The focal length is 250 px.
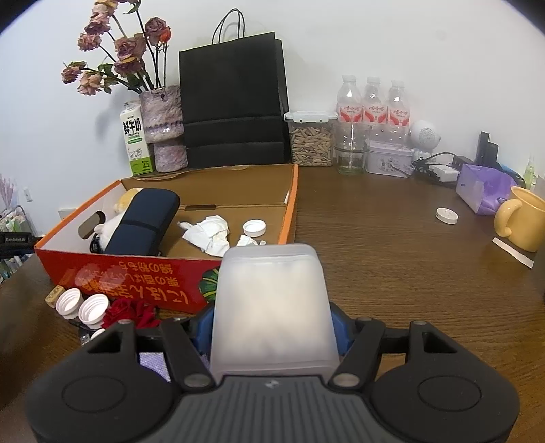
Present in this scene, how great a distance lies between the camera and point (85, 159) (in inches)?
31.60

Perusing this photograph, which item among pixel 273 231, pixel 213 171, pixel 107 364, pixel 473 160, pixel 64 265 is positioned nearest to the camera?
pixel 107 364

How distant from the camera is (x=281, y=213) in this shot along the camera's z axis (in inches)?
15.11

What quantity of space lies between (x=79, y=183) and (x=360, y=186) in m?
1.144

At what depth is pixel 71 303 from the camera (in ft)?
0.732

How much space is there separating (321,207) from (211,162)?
0.347m

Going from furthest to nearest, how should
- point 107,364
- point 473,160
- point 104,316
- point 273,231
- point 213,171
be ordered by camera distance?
1. point 473,160
2. point 213,171
3. point 273,231
4. point 104,316
5. point 107,364

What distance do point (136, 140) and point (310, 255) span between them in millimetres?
728

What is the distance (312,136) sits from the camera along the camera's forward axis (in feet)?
1.747

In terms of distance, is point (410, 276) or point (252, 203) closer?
point (410, 276)

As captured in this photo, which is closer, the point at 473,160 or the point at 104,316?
the point at 104,316

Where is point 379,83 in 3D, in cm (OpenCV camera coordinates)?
(26.0, -40.0, 48.9)

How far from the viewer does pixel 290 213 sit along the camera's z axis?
0.760 feet

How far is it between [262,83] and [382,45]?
13.00 inches

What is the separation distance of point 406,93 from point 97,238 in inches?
28.91

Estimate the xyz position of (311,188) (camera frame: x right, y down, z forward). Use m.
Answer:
(0.071, -0.108, 0.466)

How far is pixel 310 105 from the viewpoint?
58.4 cm

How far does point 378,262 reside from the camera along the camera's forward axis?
279 mm

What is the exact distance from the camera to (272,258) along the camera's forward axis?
0.389 feet

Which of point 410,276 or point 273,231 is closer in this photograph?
point 410,276

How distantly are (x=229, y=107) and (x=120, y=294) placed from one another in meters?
0.479

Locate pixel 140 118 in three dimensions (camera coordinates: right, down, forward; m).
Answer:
(-0.383, -0.367, 0.588)

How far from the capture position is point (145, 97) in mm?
517
